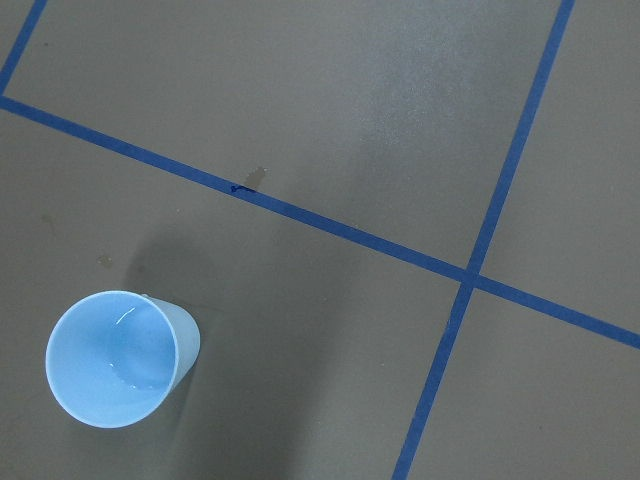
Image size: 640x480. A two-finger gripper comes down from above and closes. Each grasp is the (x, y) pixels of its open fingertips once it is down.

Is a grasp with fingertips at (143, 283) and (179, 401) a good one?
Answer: Yes

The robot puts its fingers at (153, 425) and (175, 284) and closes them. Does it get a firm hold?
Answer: Yes

